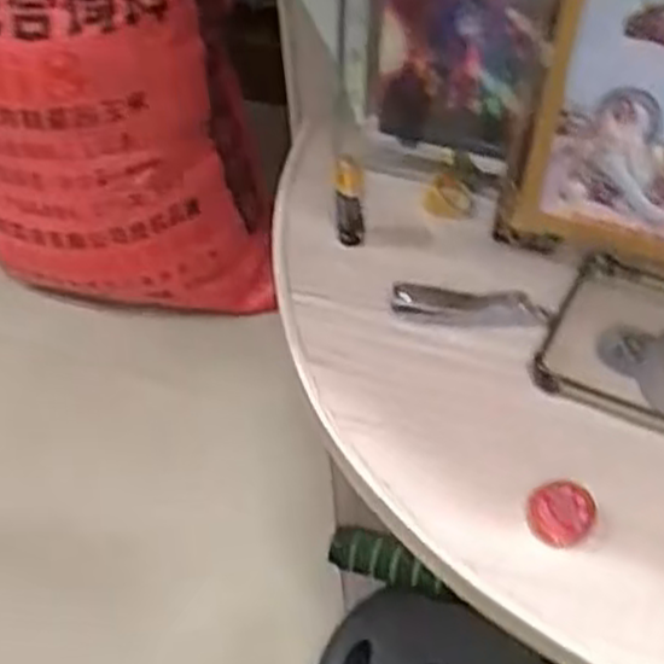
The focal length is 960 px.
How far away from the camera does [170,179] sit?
1340mm

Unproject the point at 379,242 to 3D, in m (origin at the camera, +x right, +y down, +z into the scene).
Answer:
(0.025, -0.046, 0.490)

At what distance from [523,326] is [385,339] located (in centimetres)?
6.4

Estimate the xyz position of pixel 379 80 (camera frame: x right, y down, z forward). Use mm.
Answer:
(25, -128, 488)

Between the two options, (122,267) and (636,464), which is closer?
(636,464)

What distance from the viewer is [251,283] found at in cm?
149.0

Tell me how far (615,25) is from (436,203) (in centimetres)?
13.3

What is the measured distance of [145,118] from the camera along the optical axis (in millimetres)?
1292

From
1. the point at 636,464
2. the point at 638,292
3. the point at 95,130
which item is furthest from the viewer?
the point at 95,130

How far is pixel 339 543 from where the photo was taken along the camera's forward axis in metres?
0.904

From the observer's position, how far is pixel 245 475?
1.721 metres

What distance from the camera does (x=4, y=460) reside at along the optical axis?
1780 mm

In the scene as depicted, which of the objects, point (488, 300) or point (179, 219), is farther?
point (179, 219)

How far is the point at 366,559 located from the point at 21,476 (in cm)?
103.4

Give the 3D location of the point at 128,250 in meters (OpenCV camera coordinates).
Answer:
(-0.280, -0.114, 1.385)

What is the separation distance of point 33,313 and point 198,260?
36.5 centimetres

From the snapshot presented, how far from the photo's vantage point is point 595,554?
14.42 inches

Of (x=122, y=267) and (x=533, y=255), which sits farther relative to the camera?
(x=122, y=267)

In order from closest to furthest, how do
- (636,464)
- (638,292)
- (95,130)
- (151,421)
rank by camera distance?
(636,464), (638,292), (95,130), (151,421)

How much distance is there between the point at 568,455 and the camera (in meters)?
0.393

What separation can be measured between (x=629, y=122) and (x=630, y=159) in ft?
0.057

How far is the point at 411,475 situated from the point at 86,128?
100.0 cm

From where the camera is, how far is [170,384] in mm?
1611
